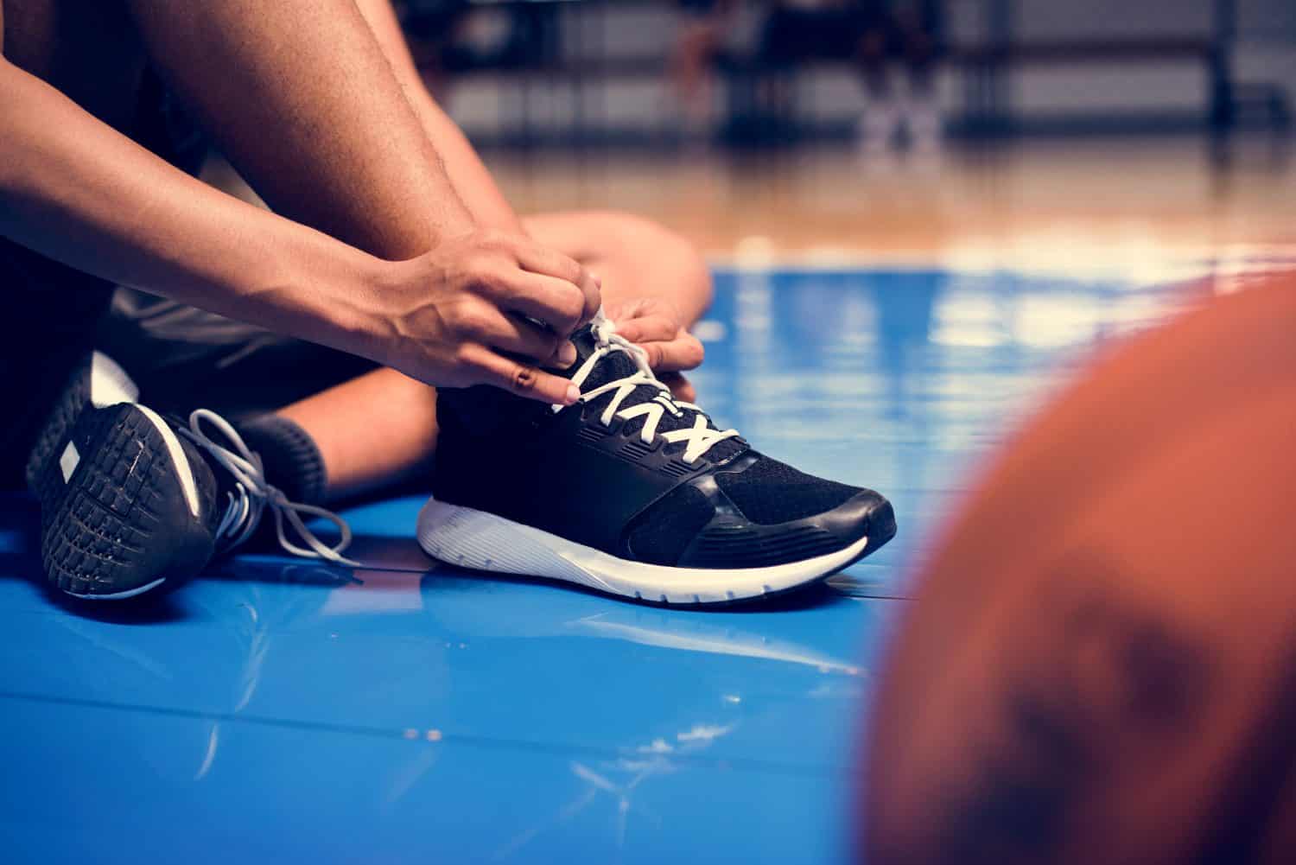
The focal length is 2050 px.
Can u tell how long the shoe outsole at pixel (608,569) is
Report lengths in m. Number only. 0.28
depth of the shoe outsole at pixel (608,569)
Report lengths in m. Number only. 1.25
How long is the black sneaker at pixel (635,493) at its longest point (m)? Number only. 0.28
The ankle sock at pixel (288,457) and the shoe outsole at pixel (608,569): distance (m)? Number only. 0.26
